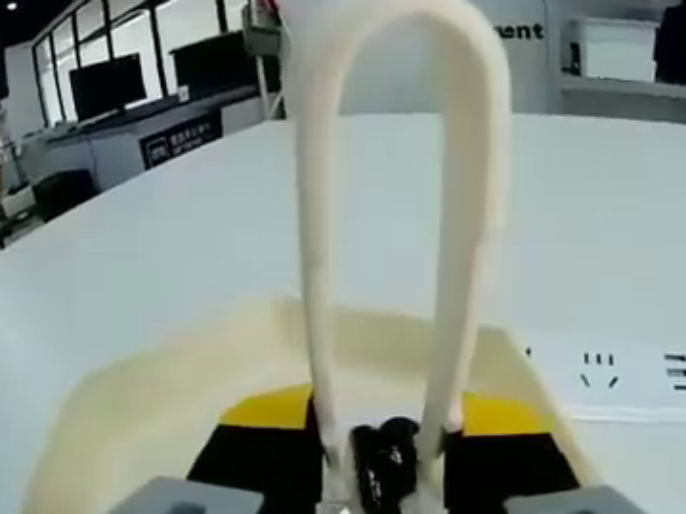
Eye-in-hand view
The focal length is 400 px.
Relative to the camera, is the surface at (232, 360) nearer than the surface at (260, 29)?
yep
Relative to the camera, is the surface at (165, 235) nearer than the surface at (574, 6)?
yep
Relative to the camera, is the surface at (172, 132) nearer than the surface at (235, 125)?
yep
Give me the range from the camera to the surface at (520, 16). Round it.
about 2.2 m
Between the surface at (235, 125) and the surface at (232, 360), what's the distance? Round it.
about 2.3 m
